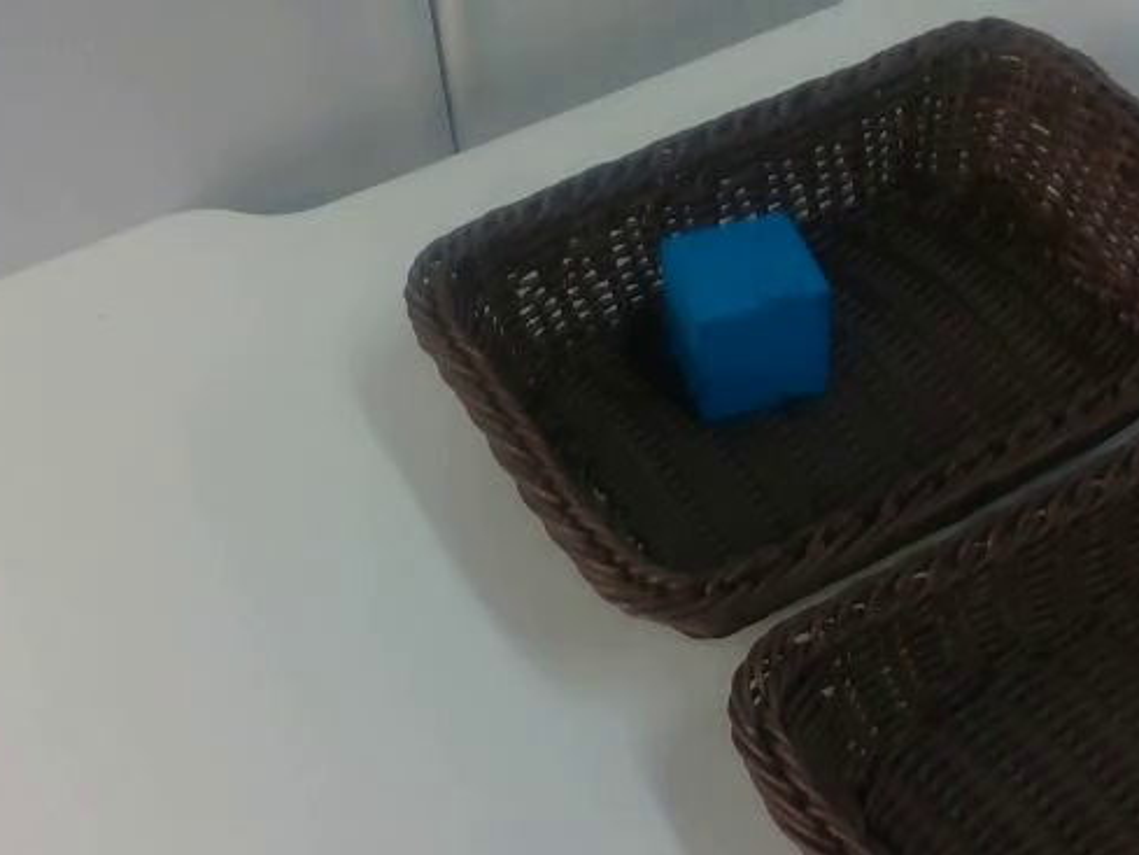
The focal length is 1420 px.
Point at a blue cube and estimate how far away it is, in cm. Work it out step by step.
Pixel: (744, 280)
Edges: (731, 225), (766, 406)
Apparent span = √((766 − 731)² + (406 − 225)²) = 184 px
Physical span ≈ 6.7 cm
Depth = focal length × physical span / apparent span = 1420 × 6.7 / 184 = 51.7 cm
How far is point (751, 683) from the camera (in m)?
0.427
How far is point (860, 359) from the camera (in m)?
0.559
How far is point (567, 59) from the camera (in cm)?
68.7
